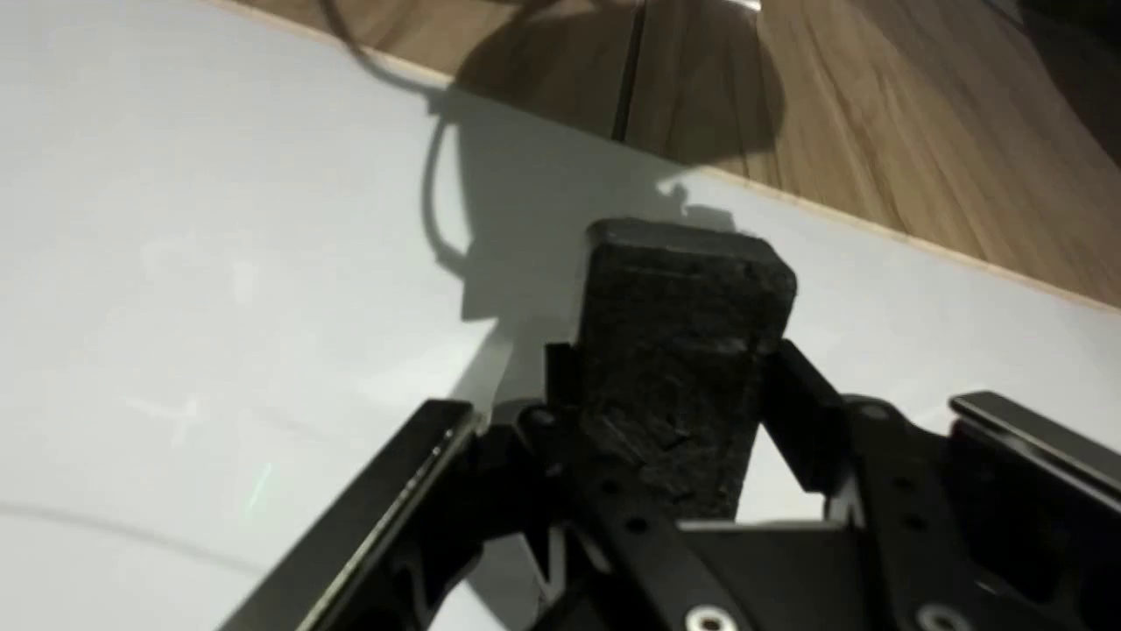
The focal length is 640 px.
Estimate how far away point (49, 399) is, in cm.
27.2
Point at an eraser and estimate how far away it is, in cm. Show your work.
Location: (688, 294)
Endpoints: (578, 356), (760, 384)
Span in the image = sqrt((760 - 578)**2 + (384 - 356)**2) = 184 px
Actual span ~ 4.4 cm
Depth = focal length * actual span / span in the image = 640 * 4.4 / 184 = 15.3 cm
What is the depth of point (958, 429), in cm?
12.0
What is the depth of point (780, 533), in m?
0.095
